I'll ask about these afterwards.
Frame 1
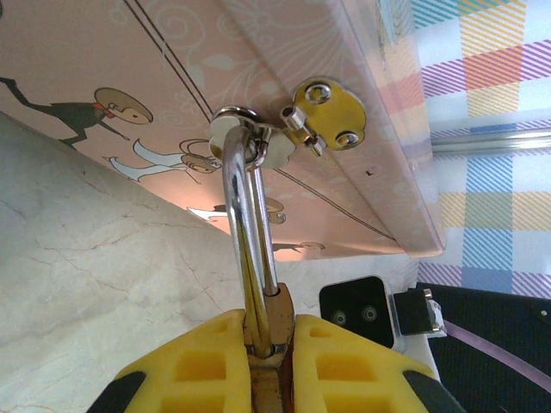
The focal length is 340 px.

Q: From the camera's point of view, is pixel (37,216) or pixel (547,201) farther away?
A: Pixel (547,201).
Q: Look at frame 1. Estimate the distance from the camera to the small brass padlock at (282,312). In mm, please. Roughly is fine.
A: Approx. 76 mm.
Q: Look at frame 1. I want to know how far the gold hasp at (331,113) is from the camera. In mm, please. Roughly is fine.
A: Approx. 65 mm.
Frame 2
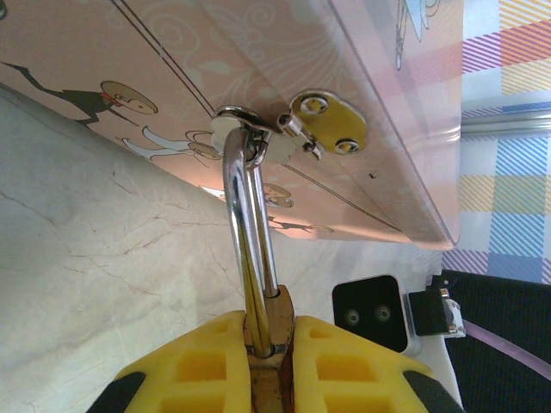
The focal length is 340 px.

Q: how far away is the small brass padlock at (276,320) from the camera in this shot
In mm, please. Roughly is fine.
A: Approx. 78 mm.
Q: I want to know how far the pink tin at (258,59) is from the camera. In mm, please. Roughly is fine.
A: Approx. 54 mm.
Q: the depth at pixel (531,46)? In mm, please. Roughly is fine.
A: Approx. 572 mm.
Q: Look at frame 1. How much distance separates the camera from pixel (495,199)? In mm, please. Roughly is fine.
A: Approx. 730 mm.
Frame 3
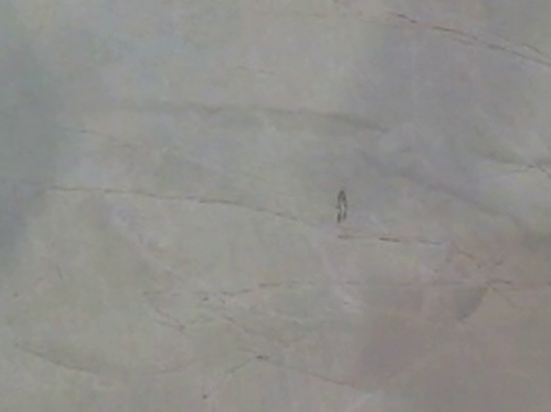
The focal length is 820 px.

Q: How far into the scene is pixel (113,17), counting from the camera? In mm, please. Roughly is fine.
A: Approx. 266 mm.
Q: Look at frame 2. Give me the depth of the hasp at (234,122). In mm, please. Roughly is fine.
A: Approx. 70 mm.
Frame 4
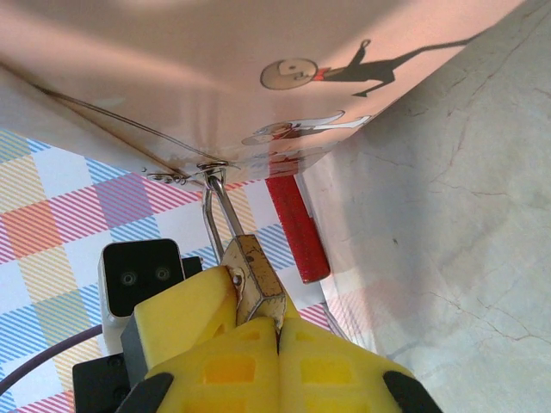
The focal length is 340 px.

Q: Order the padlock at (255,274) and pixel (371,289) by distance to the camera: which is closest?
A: The padlock at (255,274).
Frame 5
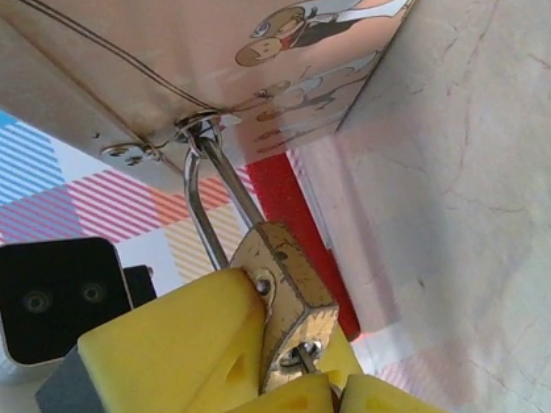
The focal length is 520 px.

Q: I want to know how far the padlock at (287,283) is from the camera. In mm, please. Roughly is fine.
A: Approx. 113 mm.
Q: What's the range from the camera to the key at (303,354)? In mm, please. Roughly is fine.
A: Approx. 116 mm.
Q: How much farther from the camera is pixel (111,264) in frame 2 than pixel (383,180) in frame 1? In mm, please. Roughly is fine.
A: 34 mm.
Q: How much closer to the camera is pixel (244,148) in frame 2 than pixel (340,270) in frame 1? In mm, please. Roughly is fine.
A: 277 mm.
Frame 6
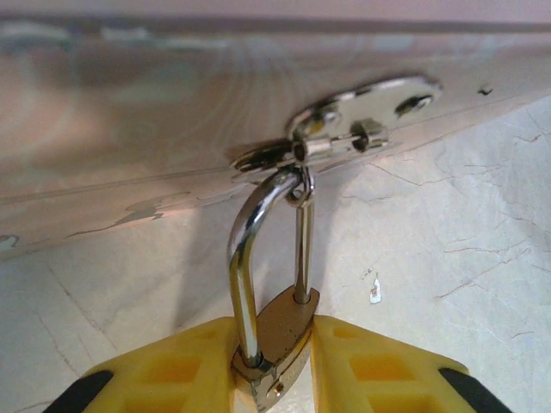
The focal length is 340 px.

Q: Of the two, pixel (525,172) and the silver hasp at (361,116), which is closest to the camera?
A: The silver hasp at (361,116).
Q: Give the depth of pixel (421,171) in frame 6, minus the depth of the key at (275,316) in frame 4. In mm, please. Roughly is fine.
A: 61 mm.
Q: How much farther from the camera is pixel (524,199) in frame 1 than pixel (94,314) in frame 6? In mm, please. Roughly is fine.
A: 612 mm.
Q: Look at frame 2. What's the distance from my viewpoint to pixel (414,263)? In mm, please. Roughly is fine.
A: Approx. 484 mm.
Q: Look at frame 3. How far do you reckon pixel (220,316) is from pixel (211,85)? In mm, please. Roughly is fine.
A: Approx. 81 mm.
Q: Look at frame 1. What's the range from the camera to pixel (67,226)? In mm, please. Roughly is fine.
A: Approx. 125 mm.
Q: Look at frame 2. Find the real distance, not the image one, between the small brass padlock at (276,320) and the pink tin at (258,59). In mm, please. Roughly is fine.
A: Approx. 55 mm.
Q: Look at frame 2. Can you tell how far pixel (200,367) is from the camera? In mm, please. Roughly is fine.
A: Approx. 71 mm.
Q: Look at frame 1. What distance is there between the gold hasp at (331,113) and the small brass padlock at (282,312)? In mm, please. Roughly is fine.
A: Approx. 44 mm.
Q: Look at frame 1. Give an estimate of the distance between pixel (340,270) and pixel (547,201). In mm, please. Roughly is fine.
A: Approx. 599 mm.
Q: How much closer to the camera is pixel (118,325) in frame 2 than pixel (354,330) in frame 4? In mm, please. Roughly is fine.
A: 286 mm.
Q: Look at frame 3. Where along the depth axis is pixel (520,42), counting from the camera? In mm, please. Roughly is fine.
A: Approx. 238 mm.
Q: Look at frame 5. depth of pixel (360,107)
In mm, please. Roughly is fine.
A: Approx. 193 mm.
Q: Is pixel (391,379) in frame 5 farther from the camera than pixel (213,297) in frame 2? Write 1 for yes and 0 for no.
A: 1
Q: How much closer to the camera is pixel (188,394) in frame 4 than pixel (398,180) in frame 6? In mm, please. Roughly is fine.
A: 88 mm.
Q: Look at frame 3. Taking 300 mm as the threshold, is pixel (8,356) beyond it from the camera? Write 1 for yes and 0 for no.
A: 0
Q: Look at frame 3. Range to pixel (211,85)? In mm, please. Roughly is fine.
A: Approx. 237 mm.
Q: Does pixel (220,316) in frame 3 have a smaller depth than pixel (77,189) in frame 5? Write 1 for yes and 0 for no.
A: 1
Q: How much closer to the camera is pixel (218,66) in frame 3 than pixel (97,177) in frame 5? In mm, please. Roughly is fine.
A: 397 mm.
